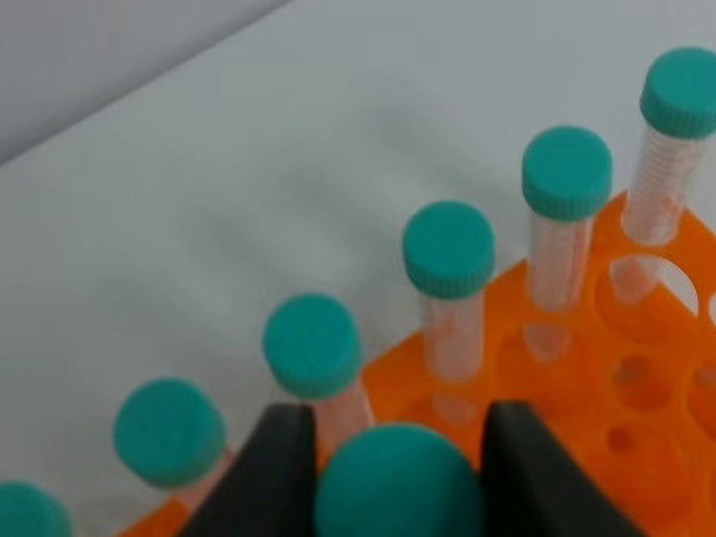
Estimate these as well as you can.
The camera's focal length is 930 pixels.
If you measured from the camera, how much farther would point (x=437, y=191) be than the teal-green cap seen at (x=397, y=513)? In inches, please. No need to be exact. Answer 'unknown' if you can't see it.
10
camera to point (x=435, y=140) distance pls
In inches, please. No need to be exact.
14
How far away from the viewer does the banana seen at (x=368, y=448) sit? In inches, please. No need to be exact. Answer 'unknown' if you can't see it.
unknown
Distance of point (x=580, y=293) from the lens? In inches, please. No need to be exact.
10
